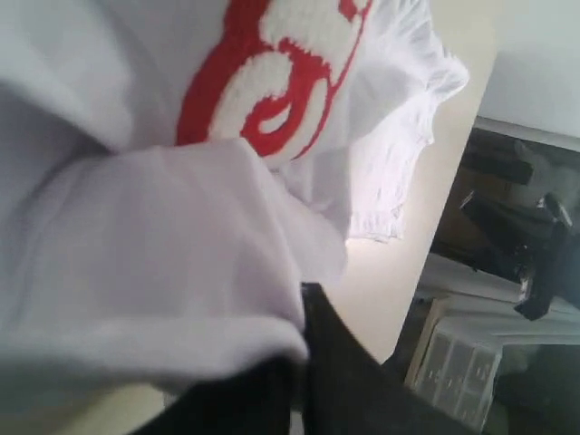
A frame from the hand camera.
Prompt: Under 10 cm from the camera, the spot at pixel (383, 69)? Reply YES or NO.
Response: NO.

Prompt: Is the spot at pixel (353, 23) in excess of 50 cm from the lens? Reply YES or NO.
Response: NO.

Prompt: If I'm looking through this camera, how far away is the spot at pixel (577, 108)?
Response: 106.5 cm.

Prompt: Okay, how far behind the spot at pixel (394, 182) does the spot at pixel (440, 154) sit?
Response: 23.4 cm.

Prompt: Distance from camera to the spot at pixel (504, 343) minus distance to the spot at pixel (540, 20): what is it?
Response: 90.0 cm.

